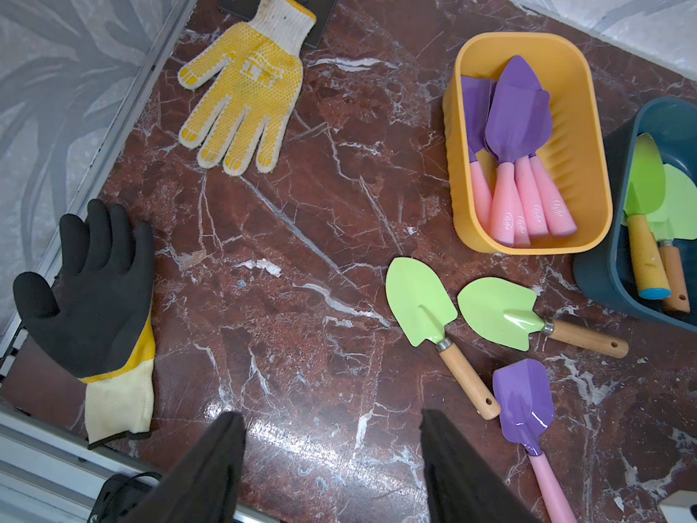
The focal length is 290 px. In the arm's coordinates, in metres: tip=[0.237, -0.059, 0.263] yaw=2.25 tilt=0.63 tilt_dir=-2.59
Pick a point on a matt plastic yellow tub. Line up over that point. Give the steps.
Matt plastic yellow tub: pixel (572, 155)
Where the gripper would land: (311, 340)
Error right in the image ≈ 0.320 m
Error up in the image ≈ 0.208 m
Image right, in the arm's axes = (cos(yaw), sin(yaw)) = (cos(2.25), sin(2.25)) = (-0.628, 0.778)
Image up, in the arm's axes = (-sin(yaw), cos(yaw)) = (-0.778, -0.628)
Move = error right · image right + error up · image up = 0.320 · (-0.628, 0.778) + 0.208 · (-0.778, -0.628) = (-0.363, 0.118) m
Target = tip + move = (0.237, -0.059) + (-0.363, 0.118) = (-0.126, 0.059) m
Length of the move = √((-0.363)² + 0.118²) = 0.382 m
Already lined up (within 0.02 m)? 0.382 ≥ 0.02, so no
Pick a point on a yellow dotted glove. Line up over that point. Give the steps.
Yellow dotted glove: pixel (243, 110)
Where the gripper would land: (311, 340)
Error right in the image ≈ -0.086 m
Error up in the image ≈ 0.269 m
Image right, in the arm's axes = (cos(yaw), sin(yaw)) = (cos(2.25), sin(2.25)) = (-0.628, 0.778)
Image up, in the arm's axes = (-sin(yaw), cos(yaw)) = (-0.778, -0.628)
Move = error right · image right + error up · image up = -0.086 · (-0.628, 0.778) + 0.269 · (-0.778, -0.628) = (-0.155, -0.236) m
Target = tip + move = (0.237, -0.059) + (-0.155, -0.236) = (0.082, -0.295) m
Length of the move = √((-0.155)² + (-0.236)²) = 0.282 m
Already lined up (within 0.02 m)? 0.282 ≥ 0.02, so no
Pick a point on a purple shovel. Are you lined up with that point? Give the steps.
Purple shovel: pixel (519, 382)
Where the gripper would land: (311, 340)
Error right in the image ≈ 0.243 m
Error up in the image ≈ -0.046 m
Image right, in the arm's axes = (cos(yaw), sin(yaw)) = (cos(2.25), sin(2.25)) = (-0.628, 0.778)
Image up, in the arm's axes = (-sin(yaw), cos(yaw)) = (-0.778, -0.628)
Move = error right · image right + error up · image up = 0.243 · (-0.628, 0.778) + (-0.046) · (-0.778, -0.628) = (-0.117, 0.218) m
Target = tip + move = (0.237, -0.059) + (-0.117, 0.218) = (0.120, 0.159) m
Length of the move = √((-0.117)² + 0.218²) = 0.247 m
Lined up (within 0.02 m)? 0.247 ≥ 0.02, so no
